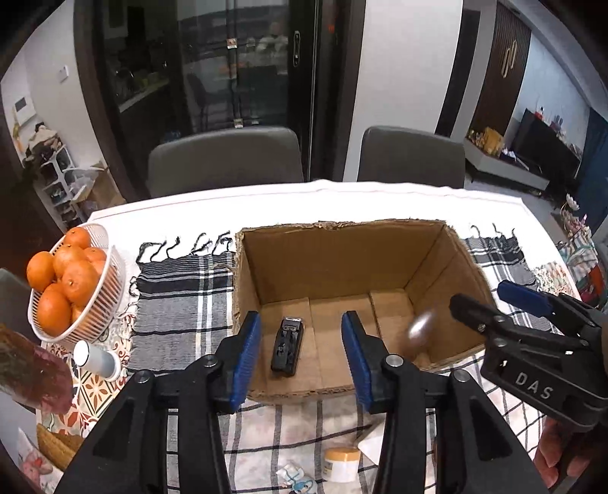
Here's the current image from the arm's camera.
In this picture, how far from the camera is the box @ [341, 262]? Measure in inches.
10.3
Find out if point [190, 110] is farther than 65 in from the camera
No
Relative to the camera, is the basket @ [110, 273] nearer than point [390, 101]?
Yes
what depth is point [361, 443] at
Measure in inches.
7.8
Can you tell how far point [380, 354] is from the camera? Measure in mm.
86
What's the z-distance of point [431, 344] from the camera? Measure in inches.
10.6
